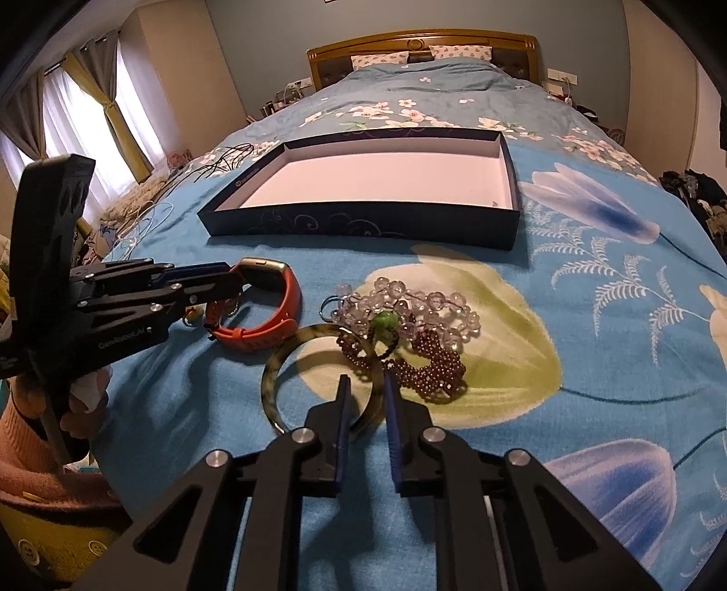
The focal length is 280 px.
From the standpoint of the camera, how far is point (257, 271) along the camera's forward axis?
0.177m

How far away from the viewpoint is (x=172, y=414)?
0.141 m

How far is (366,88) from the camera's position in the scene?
3.683 feet

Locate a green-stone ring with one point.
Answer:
[385, 320]

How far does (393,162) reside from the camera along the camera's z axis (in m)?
0.281

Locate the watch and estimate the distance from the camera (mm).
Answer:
(291, 291), 163 mm

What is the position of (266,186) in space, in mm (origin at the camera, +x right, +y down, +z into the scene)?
(-127, -165, 316)

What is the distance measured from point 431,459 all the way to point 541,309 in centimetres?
11.3

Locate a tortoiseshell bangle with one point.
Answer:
(270, 377)

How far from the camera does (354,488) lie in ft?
0.336

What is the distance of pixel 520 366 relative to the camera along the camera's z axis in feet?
0.393

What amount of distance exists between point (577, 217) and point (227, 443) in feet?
0.994

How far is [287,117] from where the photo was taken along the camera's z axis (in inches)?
39.52

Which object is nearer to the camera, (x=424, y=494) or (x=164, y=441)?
(x=424, y=494)

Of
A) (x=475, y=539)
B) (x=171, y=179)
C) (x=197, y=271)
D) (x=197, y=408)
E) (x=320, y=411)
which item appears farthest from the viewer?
(x=171, y=179)

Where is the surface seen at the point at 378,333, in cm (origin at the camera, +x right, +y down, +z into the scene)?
(0.7, 1.0, 14.5)

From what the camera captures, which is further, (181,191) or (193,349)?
(181,191)

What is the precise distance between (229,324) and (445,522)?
178 millimetres

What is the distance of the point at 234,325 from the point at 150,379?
87 millimetres

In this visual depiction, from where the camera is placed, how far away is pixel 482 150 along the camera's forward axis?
0.262 metres
